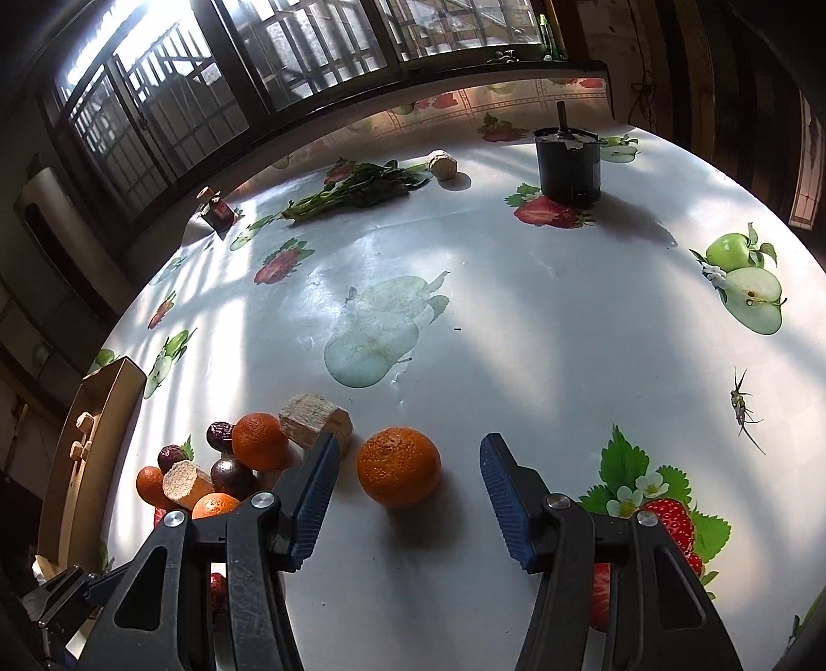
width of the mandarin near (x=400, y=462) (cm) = 3.3
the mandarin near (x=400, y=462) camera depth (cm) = 11.2
